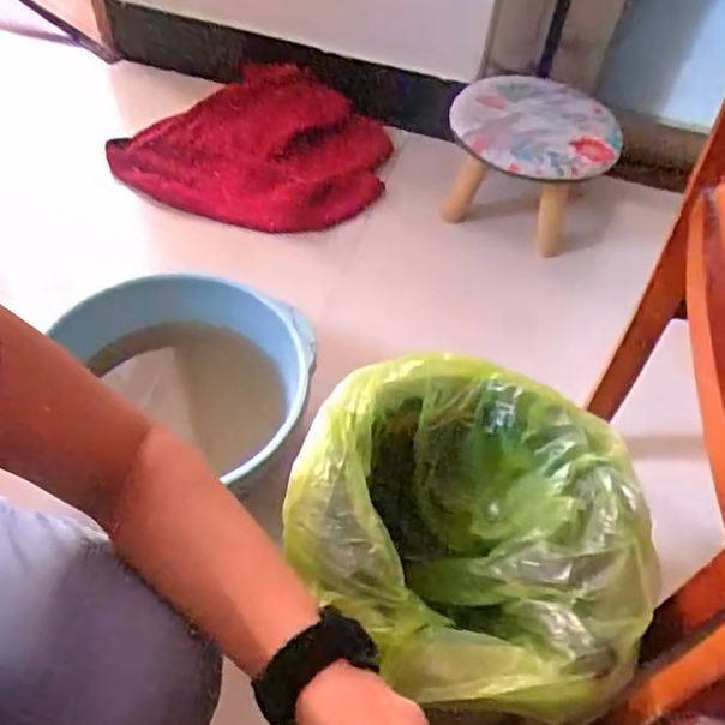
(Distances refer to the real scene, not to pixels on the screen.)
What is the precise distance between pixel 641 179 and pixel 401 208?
0.462 metres

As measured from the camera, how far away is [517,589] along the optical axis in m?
0.436

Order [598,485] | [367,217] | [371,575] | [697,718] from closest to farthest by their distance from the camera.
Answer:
[697,718] → [371,575] → [598,485] → [367,217]

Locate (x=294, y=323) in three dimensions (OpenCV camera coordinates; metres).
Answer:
(-0.079, -0.045, 0.800)

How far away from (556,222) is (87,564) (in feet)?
3.083

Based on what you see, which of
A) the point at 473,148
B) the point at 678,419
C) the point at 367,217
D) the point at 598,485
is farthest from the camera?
the point at 367,217

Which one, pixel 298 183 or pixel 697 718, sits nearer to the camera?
pixel 697 718

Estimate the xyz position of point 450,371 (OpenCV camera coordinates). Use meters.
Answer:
(0.066, 0.007, 0.519)

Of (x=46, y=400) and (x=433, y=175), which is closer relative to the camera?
(x=46, y=400)

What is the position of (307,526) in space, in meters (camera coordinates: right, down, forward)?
(-0.034, 0.101, 0.424)

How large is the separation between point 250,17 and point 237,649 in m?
1.310

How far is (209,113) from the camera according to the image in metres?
1.232

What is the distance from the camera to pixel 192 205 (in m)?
1.135

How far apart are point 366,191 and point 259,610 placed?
92.8cm

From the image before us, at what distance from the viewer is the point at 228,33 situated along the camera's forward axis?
134.2cm

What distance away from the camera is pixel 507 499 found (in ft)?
1.769

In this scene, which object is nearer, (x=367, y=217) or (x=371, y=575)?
(x=371, y=575)

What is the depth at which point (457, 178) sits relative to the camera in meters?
1.277

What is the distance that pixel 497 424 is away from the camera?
52.0 centimetres

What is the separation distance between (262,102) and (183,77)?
8.78 inches

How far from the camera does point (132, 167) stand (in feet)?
3.765

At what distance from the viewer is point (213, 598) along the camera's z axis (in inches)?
13.05

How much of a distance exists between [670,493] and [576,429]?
18.28 inches
